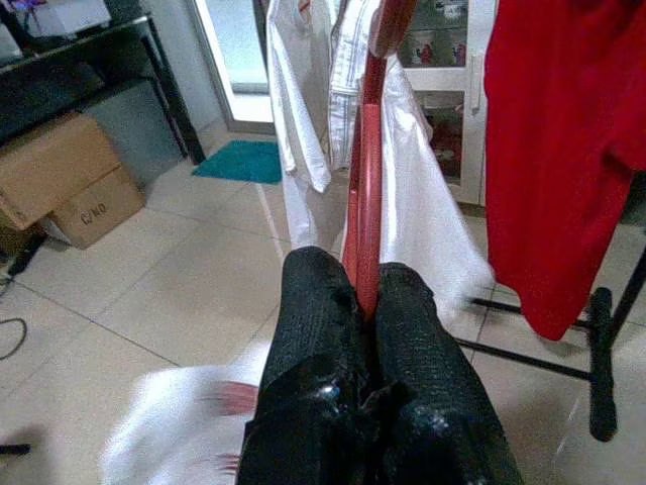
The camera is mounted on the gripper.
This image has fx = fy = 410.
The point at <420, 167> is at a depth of 62 centimetres.
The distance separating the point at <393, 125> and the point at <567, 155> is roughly 25 centimetres.
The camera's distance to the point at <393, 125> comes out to 59 centimetres.
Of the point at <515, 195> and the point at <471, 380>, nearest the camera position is the point at <471, 380>.
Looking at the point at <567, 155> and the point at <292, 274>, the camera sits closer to the point at <292, 274>.
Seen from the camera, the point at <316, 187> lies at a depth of 69 centimetres.
